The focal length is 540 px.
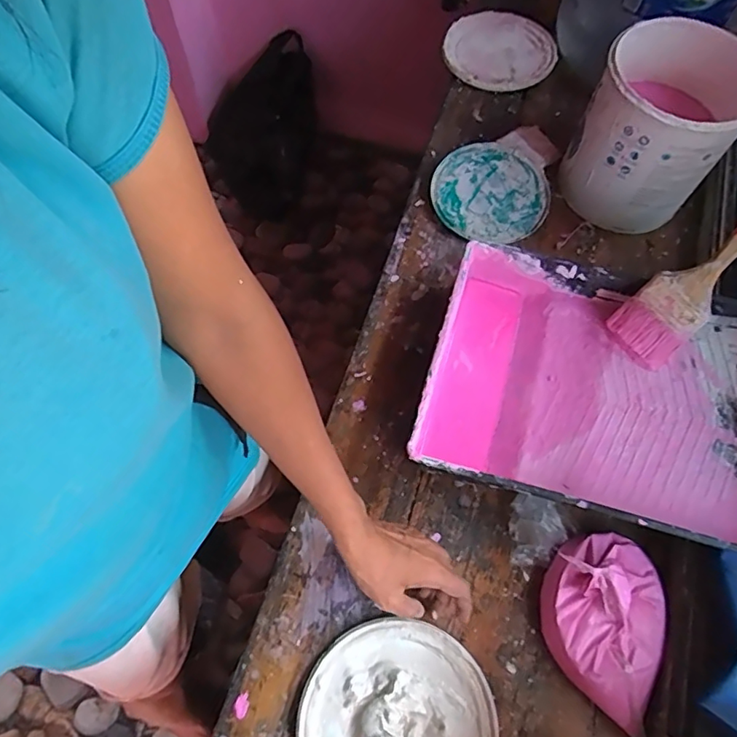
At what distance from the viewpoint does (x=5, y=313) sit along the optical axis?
0.18 metres

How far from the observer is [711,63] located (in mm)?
661

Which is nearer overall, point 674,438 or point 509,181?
point 674,438

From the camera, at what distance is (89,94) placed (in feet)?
0.62

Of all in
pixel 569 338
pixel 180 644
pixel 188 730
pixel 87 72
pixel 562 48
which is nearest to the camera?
pixel 87 72

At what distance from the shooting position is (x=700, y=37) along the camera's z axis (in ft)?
2.12

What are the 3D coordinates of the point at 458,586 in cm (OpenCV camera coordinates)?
(8.1, 19.7, 48.7)

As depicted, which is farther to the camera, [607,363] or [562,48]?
[562,48]

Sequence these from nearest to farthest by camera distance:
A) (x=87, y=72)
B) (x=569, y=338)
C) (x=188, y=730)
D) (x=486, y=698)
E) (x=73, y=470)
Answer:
(x=87, y=72)
(x=73, y=470)
(x=486, y=698)
(x=569, y=338)
(x=188, y=730)

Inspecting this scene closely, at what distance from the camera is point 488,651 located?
1.736 ft

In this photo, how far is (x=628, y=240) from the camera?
0.74 m

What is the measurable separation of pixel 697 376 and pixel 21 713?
54.02 inches

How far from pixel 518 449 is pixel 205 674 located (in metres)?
0.91

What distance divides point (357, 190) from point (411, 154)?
0.655 feet

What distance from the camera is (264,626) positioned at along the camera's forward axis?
1.739 ft

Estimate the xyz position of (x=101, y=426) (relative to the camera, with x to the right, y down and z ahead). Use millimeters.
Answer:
(-112, 24, 226)

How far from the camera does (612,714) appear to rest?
495mm

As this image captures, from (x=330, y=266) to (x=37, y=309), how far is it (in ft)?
4.58

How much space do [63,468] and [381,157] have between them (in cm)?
166.7

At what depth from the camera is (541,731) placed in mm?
504

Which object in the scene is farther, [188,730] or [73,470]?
[188,730]

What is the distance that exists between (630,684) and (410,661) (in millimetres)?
201

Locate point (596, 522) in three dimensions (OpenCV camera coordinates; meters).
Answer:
(0.238, 0.161, 0.565)
